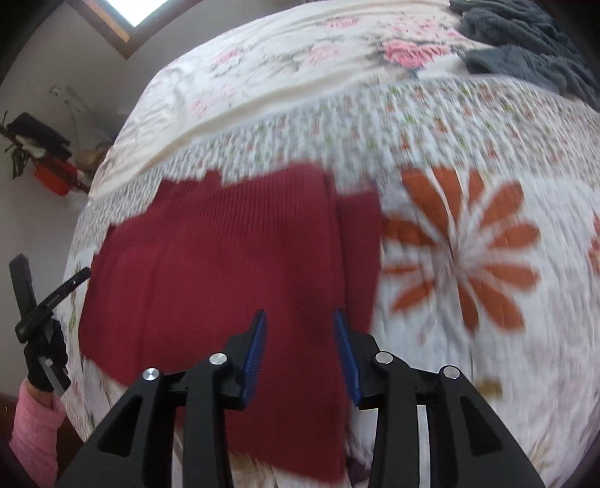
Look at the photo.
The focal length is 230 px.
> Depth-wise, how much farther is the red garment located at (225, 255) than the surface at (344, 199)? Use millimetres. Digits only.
38
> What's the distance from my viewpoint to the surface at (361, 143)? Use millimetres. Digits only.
219
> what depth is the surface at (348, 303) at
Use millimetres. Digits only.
168
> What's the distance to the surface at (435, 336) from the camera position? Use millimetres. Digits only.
141
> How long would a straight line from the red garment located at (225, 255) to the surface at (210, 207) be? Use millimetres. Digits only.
80
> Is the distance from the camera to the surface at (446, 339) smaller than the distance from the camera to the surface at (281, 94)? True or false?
true
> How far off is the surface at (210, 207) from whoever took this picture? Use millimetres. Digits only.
275
